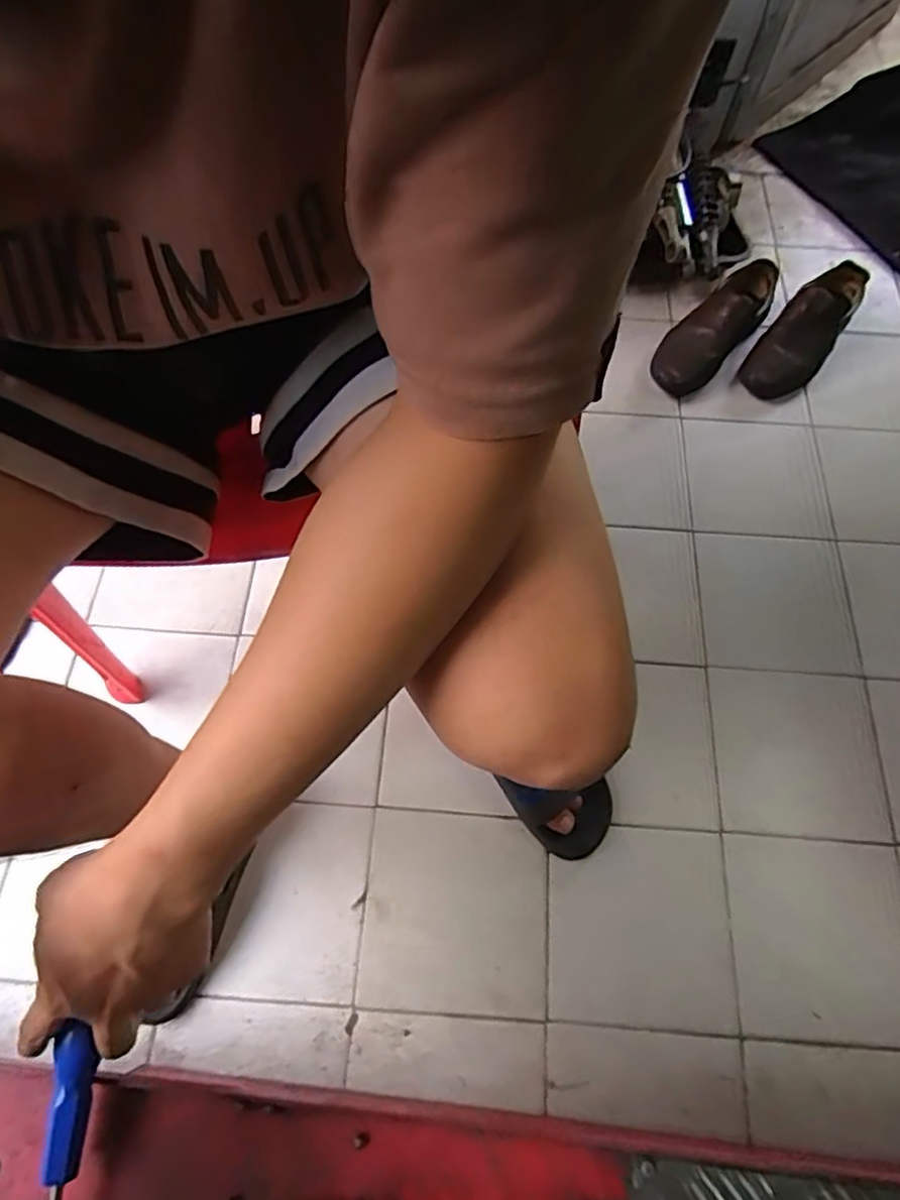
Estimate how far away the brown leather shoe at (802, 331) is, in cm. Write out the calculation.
Edge pixels: (857, 264), (757, 399)
True size across the view: about 26.5 cm
Size in pixels = sqrt((857 - 757)^2 + (399 - 264)^2) = 168 px
Focal length: about 650 px
Depth = focal length * true size / size in pixels = 650 * 26.5 / 168 = 102.5 cm
